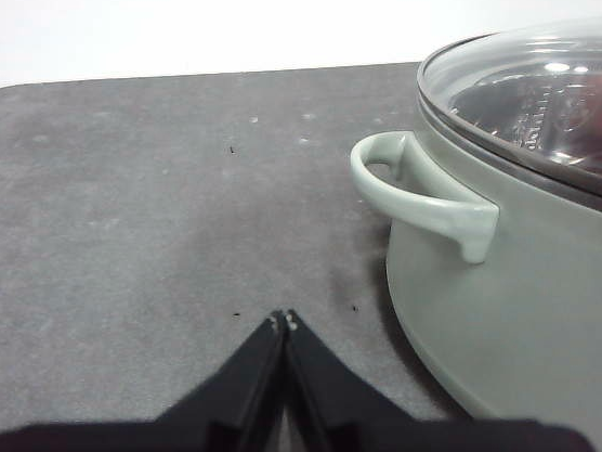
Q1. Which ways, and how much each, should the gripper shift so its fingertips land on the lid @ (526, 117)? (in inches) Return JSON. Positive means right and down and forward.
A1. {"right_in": 5.8, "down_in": -1.1, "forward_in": 7.4}

